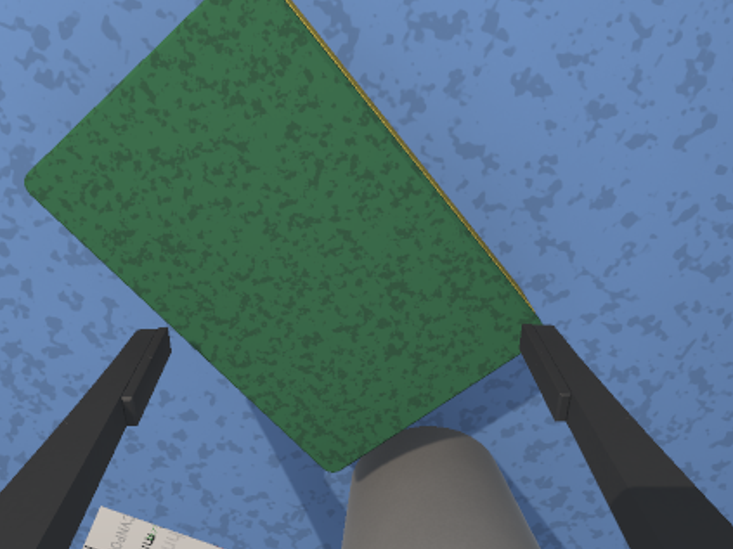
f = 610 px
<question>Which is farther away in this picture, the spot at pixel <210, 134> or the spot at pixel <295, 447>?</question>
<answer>The spot at pixel <295, 447>.</answer>
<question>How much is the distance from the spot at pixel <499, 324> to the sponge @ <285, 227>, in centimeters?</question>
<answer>5.7 cm.</answer>
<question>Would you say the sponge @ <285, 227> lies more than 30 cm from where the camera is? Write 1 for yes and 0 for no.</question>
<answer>0</answer>
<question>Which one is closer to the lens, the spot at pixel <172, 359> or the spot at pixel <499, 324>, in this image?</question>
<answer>The spot at pixel <499, 324>.</answer>
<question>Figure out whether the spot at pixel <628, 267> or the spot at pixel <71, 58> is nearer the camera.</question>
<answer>The spot at pixel <71, 58>.</answer>
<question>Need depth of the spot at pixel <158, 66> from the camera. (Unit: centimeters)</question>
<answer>12.2 cm.</answer>
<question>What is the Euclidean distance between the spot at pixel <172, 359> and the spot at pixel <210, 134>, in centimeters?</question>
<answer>7.9 cm.</answer>
